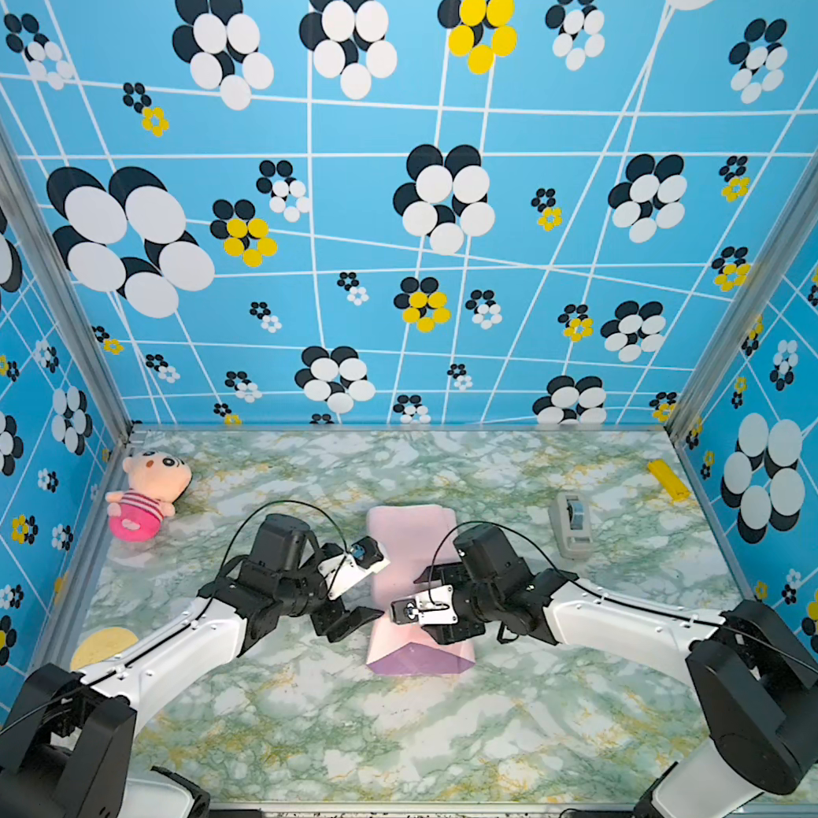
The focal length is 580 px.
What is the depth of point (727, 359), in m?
1.097
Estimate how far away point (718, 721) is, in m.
0.478
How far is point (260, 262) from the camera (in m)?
0.992
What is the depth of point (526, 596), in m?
0.665
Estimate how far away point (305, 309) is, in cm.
106.0
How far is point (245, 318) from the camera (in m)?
1.067
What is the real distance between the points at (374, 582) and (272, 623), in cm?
27.9
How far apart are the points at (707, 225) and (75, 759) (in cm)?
110.3
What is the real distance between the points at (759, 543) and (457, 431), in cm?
58.3
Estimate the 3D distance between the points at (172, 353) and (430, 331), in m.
0.503
